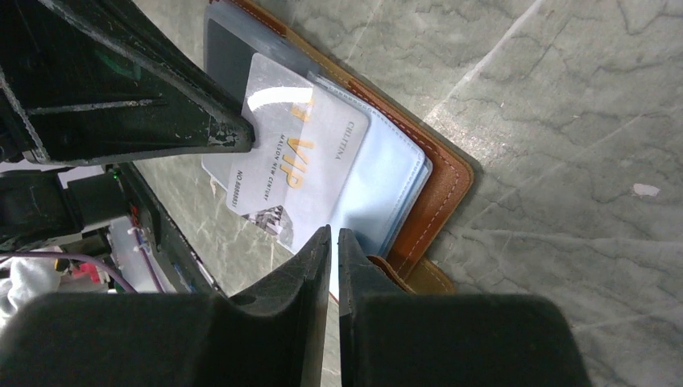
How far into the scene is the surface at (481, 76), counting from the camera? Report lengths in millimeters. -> 97 millimeters
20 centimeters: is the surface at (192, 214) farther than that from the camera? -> yes
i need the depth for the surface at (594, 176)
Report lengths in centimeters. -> 8.4 centimeters
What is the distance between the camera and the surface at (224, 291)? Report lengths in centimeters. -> 32.2 centimeters
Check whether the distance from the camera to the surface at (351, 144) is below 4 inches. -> no
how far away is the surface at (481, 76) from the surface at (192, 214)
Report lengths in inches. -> 11.7 inches
